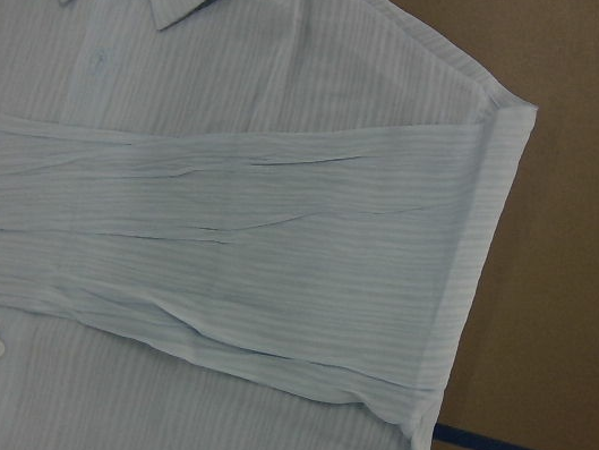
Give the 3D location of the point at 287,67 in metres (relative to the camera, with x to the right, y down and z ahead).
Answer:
(-0.008, -0.099, 0.332)

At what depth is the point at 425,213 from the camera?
1.035 feet

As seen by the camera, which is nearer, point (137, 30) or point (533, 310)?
point (533, 310)

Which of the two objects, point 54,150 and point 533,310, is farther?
point 54,150

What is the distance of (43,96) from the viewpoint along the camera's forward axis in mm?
340

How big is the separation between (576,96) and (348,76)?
141mm

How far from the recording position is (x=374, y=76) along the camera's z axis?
1.074 ft

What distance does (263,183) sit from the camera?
325 mm

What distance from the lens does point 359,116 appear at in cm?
32.7

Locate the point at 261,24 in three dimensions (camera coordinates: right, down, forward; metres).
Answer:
(-0.024, -0.127, 0.335)

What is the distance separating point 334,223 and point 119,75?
0.17 m

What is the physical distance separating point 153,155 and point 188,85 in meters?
0.05

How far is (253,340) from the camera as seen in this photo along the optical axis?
0.31 metres

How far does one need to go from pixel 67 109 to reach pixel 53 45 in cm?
4.3

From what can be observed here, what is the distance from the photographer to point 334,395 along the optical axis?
12.07 inches

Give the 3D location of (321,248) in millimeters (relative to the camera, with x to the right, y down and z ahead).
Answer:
(13, 15, 319)

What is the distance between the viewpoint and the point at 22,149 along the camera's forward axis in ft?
1.10

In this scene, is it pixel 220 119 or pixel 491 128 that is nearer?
pixel 491 128

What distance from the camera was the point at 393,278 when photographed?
1.024ft

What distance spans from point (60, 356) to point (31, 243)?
7.2 cm

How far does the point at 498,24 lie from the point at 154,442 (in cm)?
33.2
